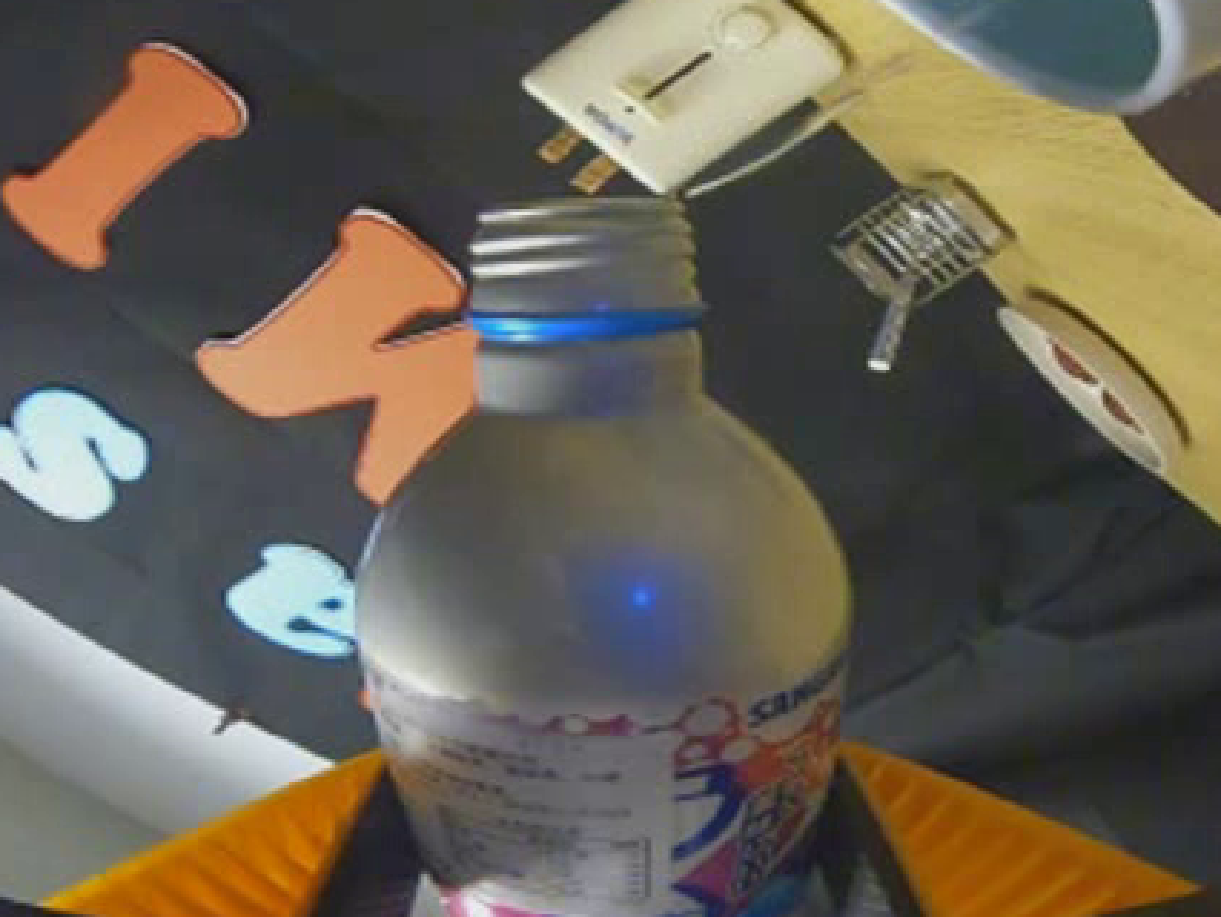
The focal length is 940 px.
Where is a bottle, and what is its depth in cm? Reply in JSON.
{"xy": [609, 603], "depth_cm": 9.5}
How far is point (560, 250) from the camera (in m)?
0.100
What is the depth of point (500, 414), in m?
0.107
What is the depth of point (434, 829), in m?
0.112
